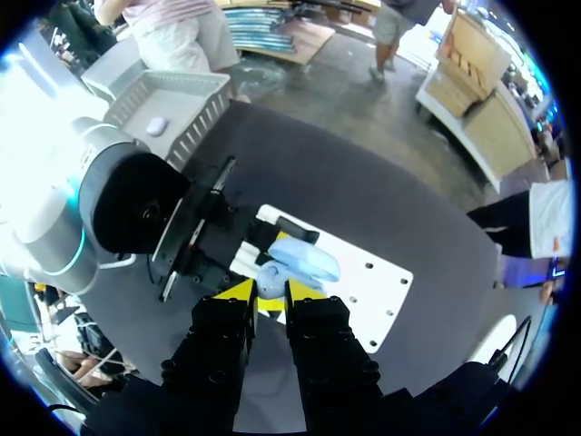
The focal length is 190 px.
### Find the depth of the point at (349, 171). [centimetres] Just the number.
32.0

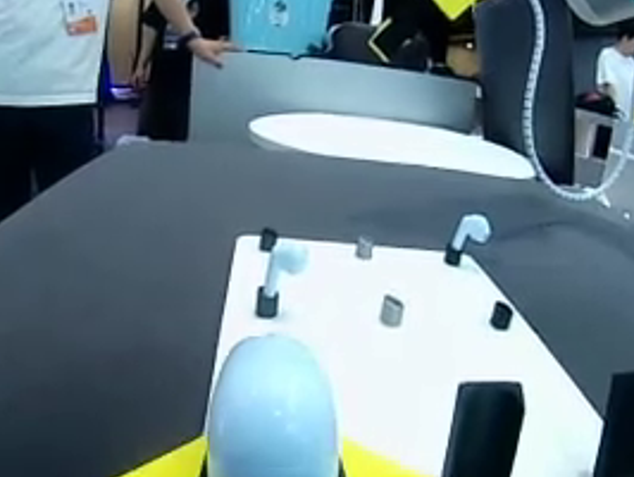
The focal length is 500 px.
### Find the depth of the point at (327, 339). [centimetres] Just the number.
21.3

